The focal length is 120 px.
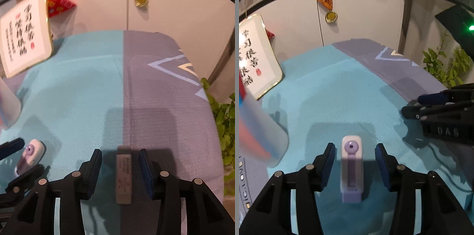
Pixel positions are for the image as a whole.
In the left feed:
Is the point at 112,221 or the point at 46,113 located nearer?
the point at 112,221

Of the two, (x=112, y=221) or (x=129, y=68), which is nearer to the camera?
(x=112, y=221)

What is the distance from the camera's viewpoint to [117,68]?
203mm

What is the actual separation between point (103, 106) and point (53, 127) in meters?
0.079

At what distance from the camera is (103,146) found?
0.136 metres

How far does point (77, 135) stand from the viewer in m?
0.144

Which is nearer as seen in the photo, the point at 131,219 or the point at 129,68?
the point at 131,219

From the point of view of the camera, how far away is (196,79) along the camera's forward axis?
0.186 meters

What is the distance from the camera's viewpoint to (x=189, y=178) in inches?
4.25

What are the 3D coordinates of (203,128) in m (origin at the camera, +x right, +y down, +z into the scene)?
(0.128, 0.015, 0.138)

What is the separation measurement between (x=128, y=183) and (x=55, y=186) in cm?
7.2

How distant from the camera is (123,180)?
107 millimetres

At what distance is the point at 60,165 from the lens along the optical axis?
125 mm

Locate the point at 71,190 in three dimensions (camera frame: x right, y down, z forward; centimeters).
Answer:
(-2.9, 4.5, 5.8)

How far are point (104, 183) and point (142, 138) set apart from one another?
70 mm

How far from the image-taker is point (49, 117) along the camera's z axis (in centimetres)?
15.9

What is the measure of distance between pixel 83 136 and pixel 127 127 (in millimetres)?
58
